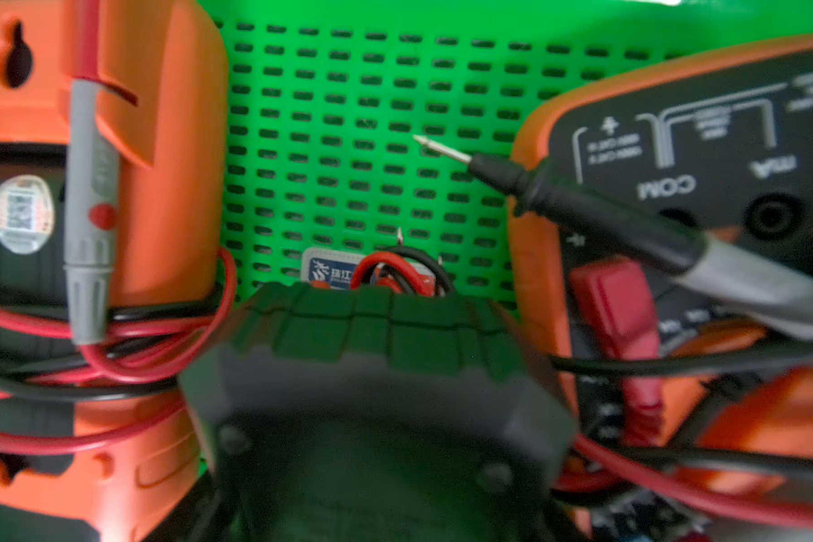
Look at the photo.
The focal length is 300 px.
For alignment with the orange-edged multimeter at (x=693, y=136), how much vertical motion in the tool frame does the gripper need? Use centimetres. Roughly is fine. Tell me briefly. 8 cm up.
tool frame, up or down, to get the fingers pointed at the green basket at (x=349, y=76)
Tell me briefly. The gripper should go up.
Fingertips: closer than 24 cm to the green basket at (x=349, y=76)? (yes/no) Yes
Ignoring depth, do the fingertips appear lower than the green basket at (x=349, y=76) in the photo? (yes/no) Yes.
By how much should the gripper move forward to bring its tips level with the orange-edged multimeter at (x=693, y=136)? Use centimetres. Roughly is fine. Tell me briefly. Roughly 1 cm.
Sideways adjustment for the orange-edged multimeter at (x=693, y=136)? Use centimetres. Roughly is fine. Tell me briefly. I'd say 7 cm to the right.
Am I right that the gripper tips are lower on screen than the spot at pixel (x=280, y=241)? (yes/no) Yes.
